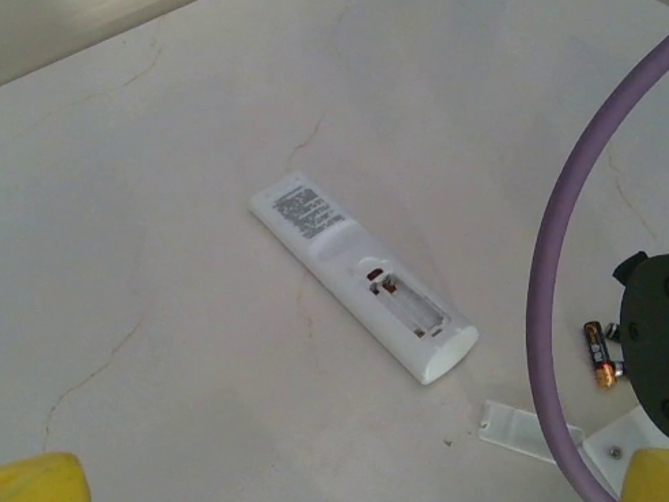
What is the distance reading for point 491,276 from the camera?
36.9cm

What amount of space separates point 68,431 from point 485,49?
0.478m

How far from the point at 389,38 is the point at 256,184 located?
225 millimetres

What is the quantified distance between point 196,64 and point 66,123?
12.5 centimetres

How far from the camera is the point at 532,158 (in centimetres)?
43.8

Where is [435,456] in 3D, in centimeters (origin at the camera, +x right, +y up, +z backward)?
(5.7, -11.6, -29.6)

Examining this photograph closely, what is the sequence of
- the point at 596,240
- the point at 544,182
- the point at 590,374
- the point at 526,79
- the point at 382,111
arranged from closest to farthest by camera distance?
the point at 590,374 < the point at 596,240 < the point at 544,182 < the point at 382,111 < the point at 526,79

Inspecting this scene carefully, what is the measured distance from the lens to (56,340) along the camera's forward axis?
1.090ft

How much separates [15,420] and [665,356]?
324 mm

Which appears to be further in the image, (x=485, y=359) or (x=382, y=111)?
(x=382, y=111)

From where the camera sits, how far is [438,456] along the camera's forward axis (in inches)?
11.65

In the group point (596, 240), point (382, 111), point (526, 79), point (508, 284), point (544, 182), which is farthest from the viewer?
point (526, 79)

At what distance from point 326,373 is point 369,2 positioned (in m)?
0.414

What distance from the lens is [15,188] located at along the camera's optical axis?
1.324 feet

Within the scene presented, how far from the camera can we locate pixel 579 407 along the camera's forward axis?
1.034ft

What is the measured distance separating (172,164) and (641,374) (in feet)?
1.167

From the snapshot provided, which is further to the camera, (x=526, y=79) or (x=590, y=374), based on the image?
(x=526, y=79)

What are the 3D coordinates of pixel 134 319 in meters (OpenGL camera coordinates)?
(-0.128, -0.044, -0.342)

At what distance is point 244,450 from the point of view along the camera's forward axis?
29.5cm

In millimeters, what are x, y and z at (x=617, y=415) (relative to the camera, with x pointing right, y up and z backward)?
(170, -99, -312)

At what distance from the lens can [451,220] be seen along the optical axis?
1.305ft

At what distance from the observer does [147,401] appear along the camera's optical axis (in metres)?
0.310

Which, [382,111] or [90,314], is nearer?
[90,314]
